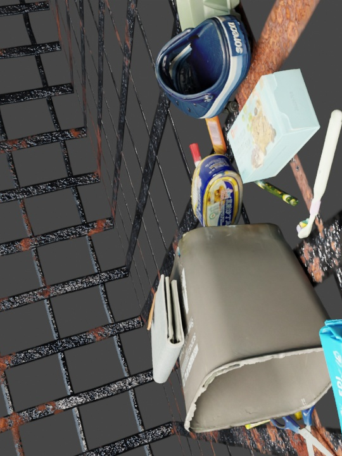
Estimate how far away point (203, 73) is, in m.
0.750
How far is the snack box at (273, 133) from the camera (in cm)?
71.8
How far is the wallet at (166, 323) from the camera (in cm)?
77.5
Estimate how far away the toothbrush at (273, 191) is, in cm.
82.5
